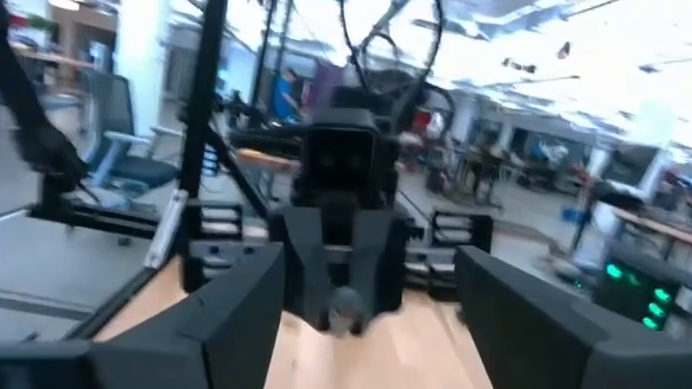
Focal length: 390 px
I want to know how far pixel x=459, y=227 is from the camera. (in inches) 9.7 in.
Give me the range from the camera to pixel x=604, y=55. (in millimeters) 4692 mm.
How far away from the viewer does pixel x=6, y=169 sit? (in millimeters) 3250 mm.
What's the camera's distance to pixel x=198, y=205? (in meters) 0.234 m.
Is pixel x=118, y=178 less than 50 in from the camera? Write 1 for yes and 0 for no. 0
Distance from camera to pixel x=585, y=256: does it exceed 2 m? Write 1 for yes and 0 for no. 1
